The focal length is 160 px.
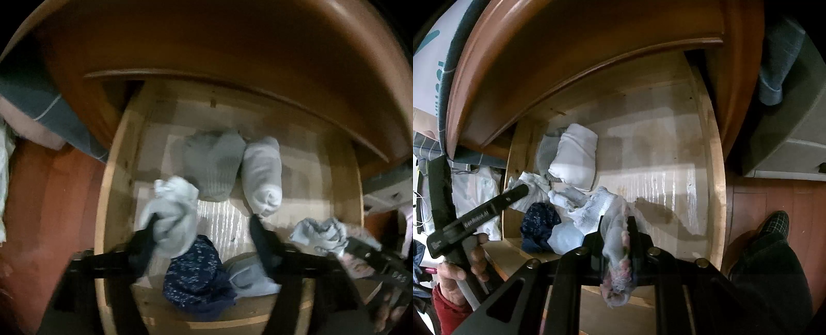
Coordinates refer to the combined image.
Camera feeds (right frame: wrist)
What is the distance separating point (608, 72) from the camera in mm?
204

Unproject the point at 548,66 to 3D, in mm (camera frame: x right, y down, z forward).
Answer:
(-49, -80, 85)

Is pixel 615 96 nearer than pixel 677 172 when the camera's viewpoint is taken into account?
No

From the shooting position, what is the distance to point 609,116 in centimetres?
26.0

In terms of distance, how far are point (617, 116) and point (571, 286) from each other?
0.249 meters

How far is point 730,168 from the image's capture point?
1.210 feet

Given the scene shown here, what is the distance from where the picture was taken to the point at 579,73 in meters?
0.098

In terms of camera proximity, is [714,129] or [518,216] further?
[518,216]

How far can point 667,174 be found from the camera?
0.197m

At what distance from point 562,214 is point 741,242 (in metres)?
0.476

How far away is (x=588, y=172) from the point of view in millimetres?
235

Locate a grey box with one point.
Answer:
(787,144)

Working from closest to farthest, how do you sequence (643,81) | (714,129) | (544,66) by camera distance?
(544,66)
(714,129)
(643,81)

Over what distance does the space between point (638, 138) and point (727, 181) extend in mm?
325

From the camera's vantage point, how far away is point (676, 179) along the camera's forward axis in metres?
0.191

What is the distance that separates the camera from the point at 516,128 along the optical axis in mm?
296

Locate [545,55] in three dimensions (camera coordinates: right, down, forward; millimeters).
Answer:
(-48, -81, 73)

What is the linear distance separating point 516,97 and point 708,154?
7.82 inches

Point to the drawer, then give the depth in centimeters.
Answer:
(715, 180), 10.9 centimeters
